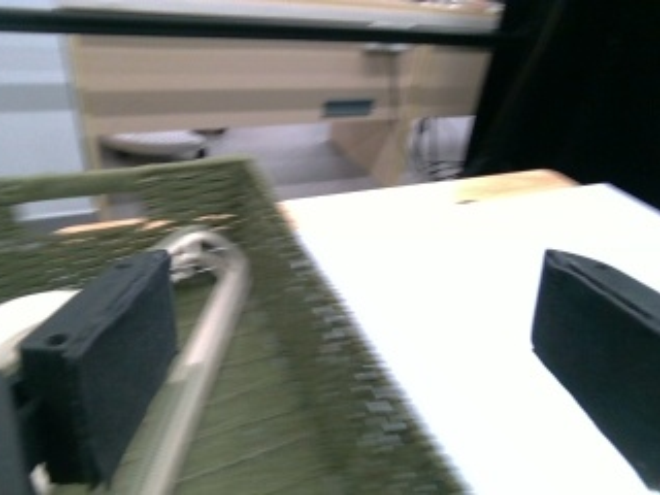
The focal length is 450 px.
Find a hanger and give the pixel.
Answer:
(211, 310)

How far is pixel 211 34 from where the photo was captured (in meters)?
1.02

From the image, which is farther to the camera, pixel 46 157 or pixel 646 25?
pixel 46 157

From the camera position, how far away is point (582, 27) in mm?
1294

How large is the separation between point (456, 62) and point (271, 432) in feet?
5.75

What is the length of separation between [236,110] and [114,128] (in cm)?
39.1

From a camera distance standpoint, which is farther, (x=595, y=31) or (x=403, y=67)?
(x=403, y=67)

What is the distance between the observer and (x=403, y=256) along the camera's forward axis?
0.49 meters

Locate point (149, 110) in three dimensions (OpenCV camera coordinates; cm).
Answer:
(-56.6, -43.0, 137.1)

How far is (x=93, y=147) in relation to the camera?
1.34 m

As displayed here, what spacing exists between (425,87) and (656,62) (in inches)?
30.98

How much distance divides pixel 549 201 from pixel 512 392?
0.39 metres

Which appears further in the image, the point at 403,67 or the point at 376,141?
the point at 376,141

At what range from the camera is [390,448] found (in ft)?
0.67

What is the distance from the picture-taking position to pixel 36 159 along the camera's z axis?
1248 millimetres

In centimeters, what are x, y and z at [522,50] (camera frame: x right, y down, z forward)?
(59.2, -60.7, 140.2)

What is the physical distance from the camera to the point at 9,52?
1087 millimetres

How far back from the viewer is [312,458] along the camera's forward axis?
0.28m
